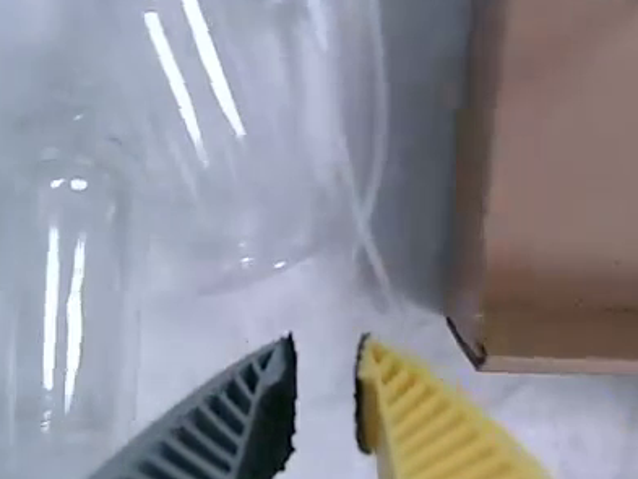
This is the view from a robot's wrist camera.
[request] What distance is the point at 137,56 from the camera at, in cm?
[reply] Estimated at 22.1 centimeters.
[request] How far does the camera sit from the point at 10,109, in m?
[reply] 0.224 meters or so.
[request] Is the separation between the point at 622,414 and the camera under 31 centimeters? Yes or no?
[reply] Yes.
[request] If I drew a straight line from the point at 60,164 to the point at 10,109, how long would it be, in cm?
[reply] Best guess: 2.1 centimeters.
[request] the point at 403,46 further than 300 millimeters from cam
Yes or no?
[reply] No.
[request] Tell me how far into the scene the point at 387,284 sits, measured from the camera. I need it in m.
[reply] I'd estimate 0.237 meters.
